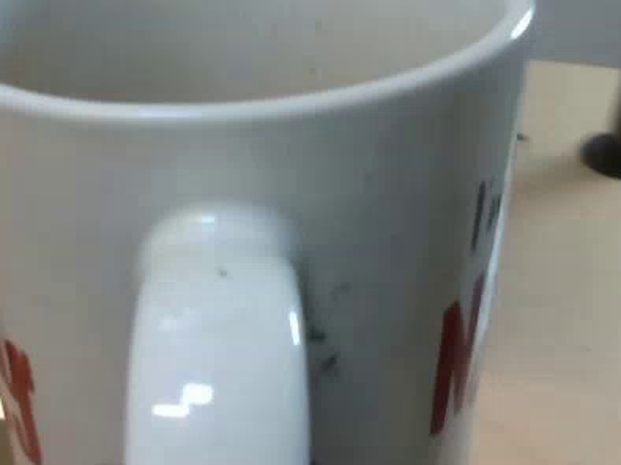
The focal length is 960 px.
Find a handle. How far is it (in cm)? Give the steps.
Pixel: (216, 456)
Edge pixels: (126, 439), (308, 439)
Span in the image = 308 − 126 = 182 px
Physical span ≈ 1.7 cm
Depth = focal length × physical span ÷ span in the image = 960 × 1.7 ÷ 182 = 9.0 cm
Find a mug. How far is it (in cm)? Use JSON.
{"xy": [224, 136], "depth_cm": 10.5}
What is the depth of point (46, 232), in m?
0.117
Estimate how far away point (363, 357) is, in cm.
13.1
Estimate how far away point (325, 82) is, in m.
0.170
